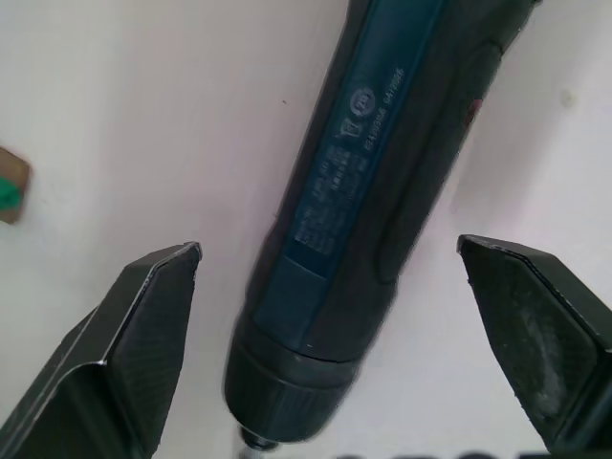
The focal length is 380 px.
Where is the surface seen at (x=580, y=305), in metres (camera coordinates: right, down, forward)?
(0.048, 0.014, 0.064)

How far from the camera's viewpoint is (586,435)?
0.197 feet

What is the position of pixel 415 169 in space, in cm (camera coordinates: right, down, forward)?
(2.6, -1.3, 8.7)

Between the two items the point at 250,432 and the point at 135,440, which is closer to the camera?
the point at 135,440

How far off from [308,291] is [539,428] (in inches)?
2.16

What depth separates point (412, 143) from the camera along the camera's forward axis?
83mm

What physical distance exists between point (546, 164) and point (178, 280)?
109 millimetres

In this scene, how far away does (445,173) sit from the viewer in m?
0.096

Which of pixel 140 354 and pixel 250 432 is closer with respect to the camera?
pixel 140 354

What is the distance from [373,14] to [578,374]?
0.261ft

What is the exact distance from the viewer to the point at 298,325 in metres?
0.097

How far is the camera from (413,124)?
8.1cm

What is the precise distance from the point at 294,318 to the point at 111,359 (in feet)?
0.156

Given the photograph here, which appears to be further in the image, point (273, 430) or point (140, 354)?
point (273, 430)

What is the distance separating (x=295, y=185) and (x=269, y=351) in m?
0.045

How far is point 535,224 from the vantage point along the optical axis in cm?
11.6

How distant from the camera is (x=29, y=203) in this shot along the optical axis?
0.476 feet

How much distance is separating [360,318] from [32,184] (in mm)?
133

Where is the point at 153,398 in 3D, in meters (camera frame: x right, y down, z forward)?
(-0.029, 0.034, 0.072)

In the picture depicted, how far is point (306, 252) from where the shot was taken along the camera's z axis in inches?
3.66

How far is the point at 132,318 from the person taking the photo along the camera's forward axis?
0.065 m
